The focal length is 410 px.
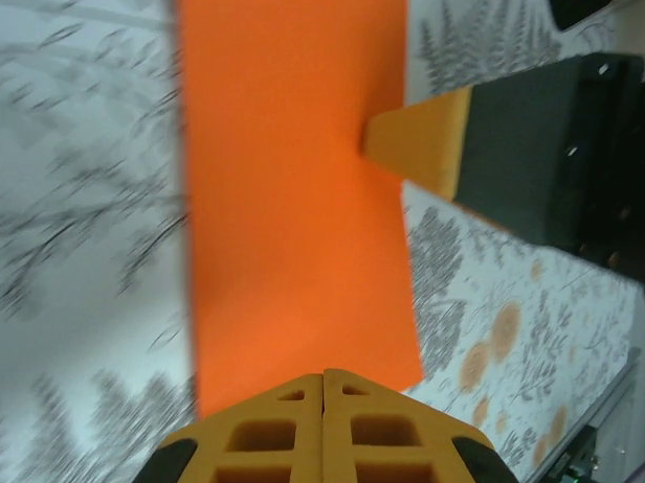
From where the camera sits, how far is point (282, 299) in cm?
13.9

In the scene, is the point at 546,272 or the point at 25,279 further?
the point at 546,272

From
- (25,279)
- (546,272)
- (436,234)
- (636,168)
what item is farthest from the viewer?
(546,272)

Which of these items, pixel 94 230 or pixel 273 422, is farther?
pixel 94 230

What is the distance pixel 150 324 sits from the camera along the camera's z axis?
0.111m

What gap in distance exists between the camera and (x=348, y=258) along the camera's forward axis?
0.521ft

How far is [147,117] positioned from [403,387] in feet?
0.528

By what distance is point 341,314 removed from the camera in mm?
160

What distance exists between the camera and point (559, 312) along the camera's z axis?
338mm

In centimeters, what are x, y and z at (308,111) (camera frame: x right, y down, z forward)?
(-0.5, -4.3, 13.6)

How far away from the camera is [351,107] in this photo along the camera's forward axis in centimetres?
14.9

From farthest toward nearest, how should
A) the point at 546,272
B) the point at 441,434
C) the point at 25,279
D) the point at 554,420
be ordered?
the point at 554,420 > the point at 546,272 > the point at 25,279 > the point at 441,434

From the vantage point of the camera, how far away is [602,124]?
5.22 inches

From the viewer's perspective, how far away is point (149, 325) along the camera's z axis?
4.37 inches

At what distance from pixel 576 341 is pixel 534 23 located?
283 millimetres

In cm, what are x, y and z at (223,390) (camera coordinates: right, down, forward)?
(-3.1, 4.7, 12.9)

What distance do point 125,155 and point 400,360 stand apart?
0.480ft

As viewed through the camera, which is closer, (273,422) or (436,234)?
(273,422)

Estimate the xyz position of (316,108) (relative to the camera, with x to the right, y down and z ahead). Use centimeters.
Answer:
(-0.2, -4.5, 13.9)

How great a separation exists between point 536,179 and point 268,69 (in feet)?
0.298

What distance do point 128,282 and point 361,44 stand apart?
0.371 ft

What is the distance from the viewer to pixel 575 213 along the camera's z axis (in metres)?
0.138

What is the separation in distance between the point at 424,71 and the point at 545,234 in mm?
86
